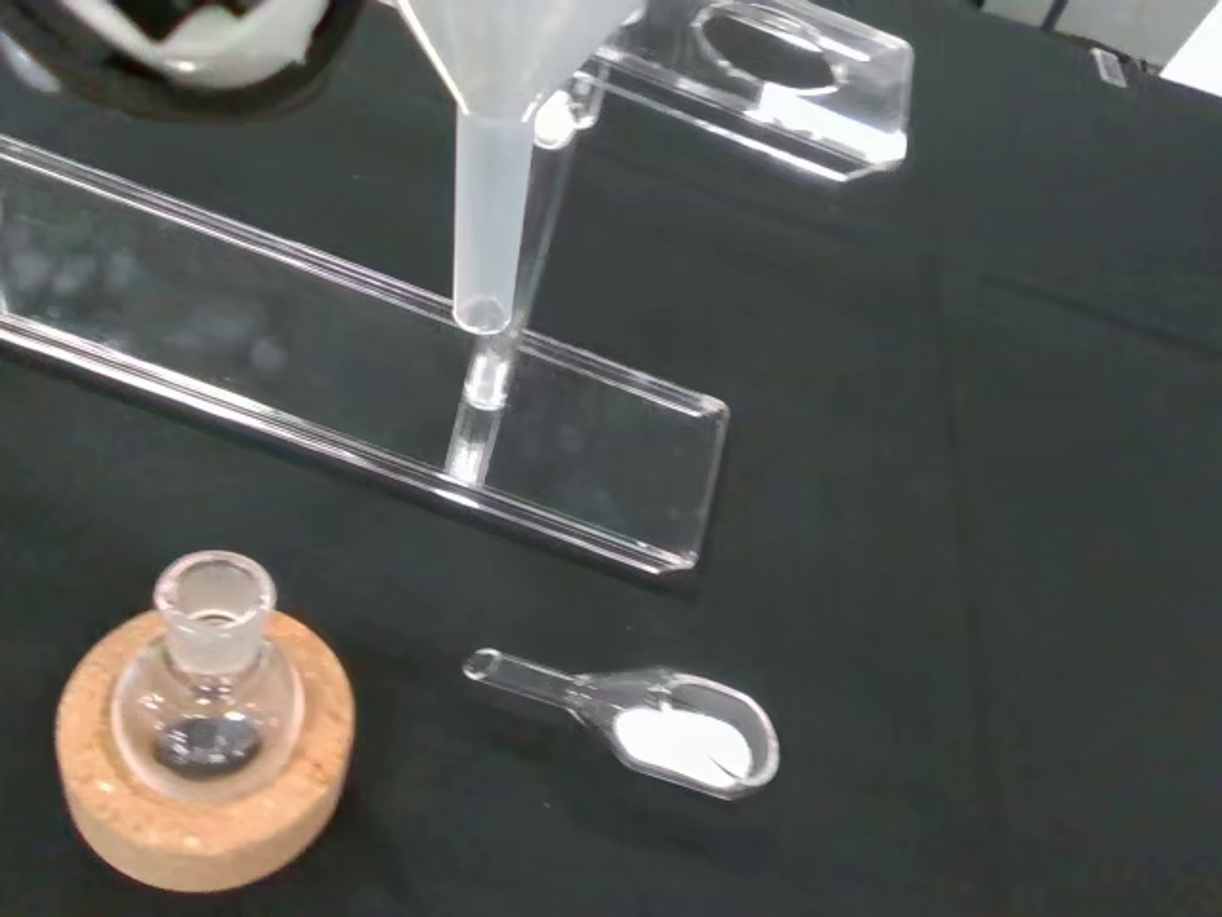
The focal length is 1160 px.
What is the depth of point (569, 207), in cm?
57.6
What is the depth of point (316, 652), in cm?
34.9
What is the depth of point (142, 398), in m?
0.43
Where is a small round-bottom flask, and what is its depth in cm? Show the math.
Location: (205, 705)
Edges: (142, 650), (303, 715)
Apparent span = sqrt((303 - 142)**2 + (715 - 650)**2) = 174 px
Physical span ~ 4.7 cm
Depth = focal length * physical span / apparent span = 1160 * 4.7 / 174 = 31.3 cm
